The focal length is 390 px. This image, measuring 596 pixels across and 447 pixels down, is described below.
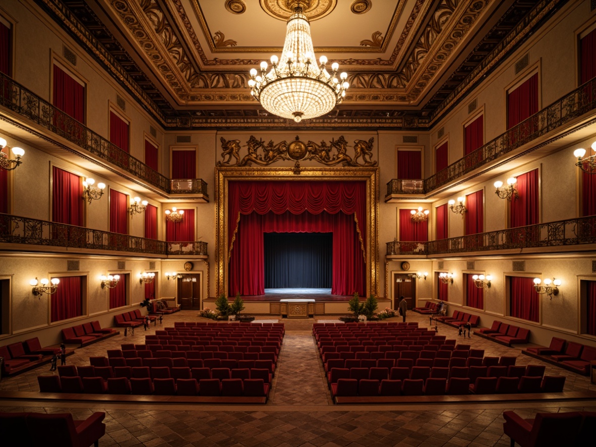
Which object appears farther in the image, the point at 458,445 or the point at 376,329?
the point at 376,329

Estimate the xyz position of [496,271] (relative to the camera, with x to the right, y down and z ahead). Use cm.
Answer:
(771, 185, 1510)

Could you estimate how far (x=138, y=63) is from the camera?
52.8 feet

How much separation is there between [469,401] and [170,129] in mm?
20127

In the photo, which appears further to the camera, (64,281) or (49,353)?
(64,281)

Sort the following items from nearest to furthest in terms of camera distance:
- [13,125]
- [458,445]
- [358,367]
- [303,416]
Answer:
[458,445] < [303,416] < [358,367] < [13,125]

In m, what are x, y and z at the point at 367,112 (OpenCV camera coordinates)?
(3.78, -6.04, 21.22)

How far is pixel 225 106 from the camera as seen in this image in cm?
2019

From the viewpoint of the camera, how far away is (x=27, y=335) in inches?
439

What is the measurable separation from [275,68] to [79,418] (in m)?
8.70

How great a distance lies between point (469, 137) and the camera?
17.4 meters

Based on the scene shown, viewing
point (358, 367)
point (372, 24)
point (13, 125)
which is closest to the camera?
point (358, 367)

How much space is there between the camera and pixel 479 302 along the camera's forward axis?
1639 cm

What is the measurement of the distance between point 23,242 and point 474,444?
419 inches

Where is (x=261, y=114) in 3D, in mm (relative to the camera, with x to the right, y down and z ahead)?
(-1968, -5960, 21219)

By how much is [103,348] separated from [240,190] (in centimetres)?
1162

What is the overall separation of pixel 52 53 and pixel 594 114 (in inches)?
590

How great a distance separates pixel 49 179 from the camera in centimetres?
1203

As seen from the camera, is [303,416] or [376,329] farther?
[376,329]

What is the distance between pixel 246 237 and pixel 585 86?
17630 millimetres

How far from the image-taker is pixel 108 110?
1573 centimetres

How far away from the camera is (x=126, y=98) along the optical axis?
17359 millimetres

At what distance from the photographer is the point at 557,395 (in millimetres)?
7012
